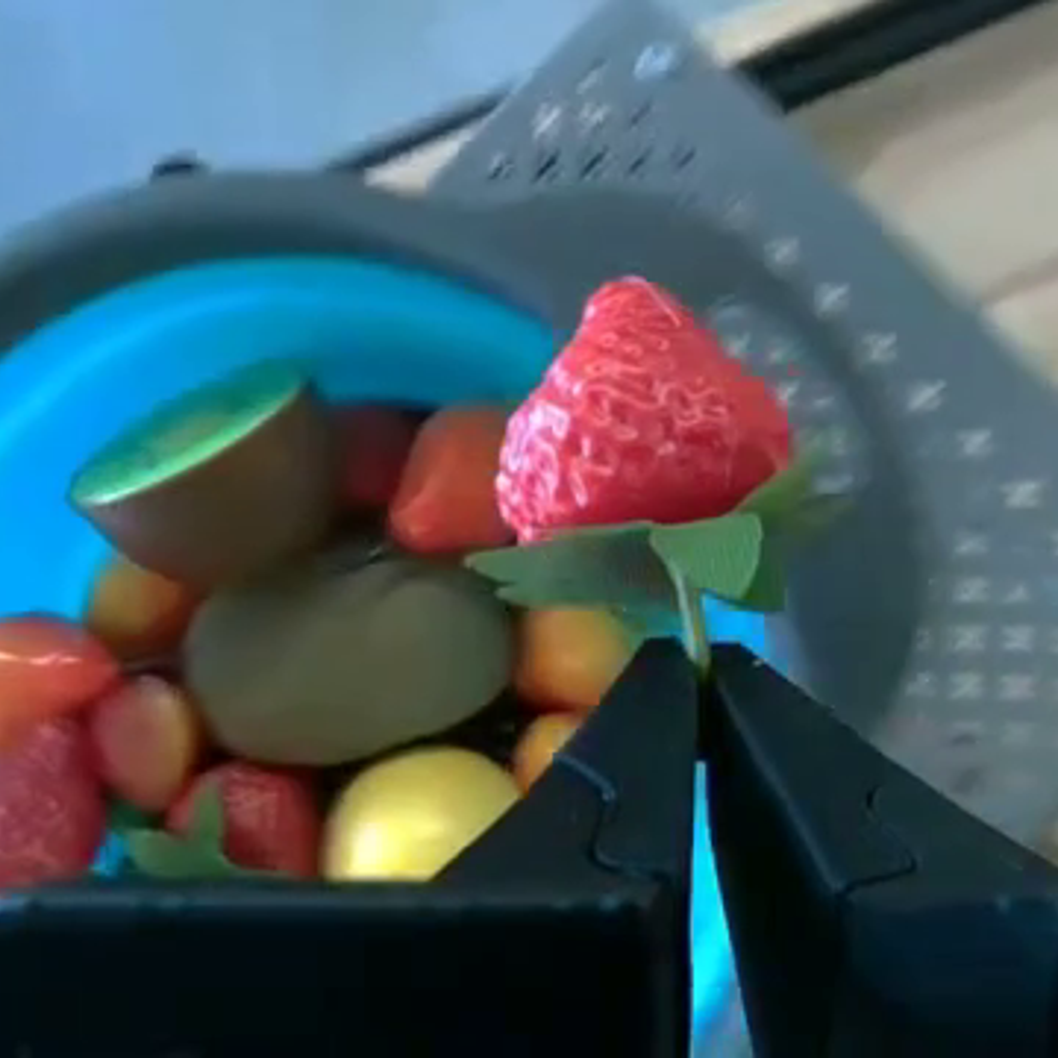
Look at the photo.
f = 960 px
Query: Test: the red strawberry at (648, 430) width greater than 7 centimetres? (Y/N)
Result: N
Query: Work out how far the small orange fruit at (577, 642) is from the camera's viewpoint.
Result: 20 centimetres
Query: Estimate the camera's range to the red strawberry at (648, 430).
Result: 9 centimetres
